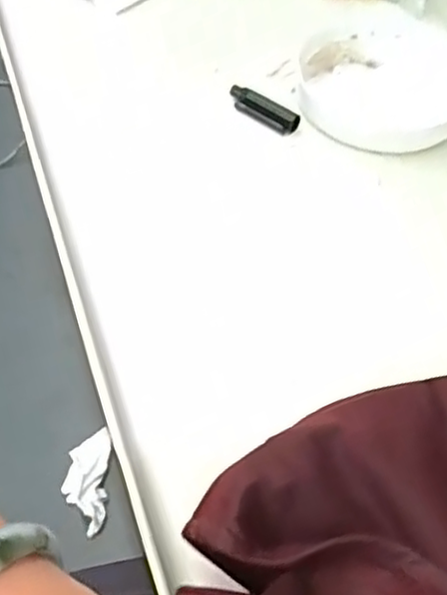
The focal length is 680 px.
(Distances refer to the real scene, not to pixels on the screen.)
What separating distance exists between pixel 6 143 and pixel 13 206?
0.590ft

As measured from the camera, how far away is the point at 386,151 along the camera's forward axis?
41.3 cm

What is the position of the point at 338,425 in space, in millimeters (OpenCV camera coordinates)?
(40, 45, 239)

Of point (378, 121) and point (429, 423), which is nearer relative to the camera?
point (429, 423)

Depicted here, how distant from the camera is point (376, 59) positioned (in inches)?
17.89

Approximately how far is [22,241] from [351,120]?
3.491 ft

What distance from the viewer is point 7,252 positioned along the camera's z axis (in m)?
1.395

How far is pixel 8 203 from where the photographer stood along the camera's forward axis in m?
1.476

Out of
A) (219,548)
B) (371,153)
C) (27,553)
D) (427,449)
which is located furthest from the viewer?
(371,153)

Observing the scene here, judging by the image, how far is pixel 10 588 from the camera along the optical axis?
220mm

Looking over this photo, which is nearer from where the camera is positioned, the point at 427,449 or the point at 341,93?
the point at 427,449

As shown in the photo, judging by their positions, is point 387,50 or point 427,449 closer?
point 427,449

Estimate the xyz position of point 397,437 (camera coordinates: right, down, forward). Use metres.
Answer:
(0.065, 0.052, 0.253)

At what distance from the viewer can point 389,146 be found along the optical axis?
413 mm

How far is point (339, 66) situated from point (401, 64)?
0.041m

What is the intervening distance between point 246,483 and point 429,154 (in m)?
0.264

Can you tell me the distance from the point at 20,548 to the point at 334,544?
0.105m

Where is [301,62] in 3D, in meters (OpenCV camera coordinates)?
(0.051, -0.154, 0.449)

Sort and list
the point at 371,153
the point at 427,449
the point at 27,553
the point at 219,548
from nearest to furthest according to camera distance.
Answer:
the point at 219,548 → the point at 27,553 → the point at 427,449 → the point at 371,153

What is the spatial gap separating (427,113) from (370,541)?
286 mm

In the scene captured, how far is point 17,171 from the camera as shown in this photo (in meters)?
1.436

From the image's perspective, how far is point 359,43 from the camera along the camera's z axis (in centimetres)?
45.9

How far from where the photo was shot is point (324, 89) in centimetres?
43.9
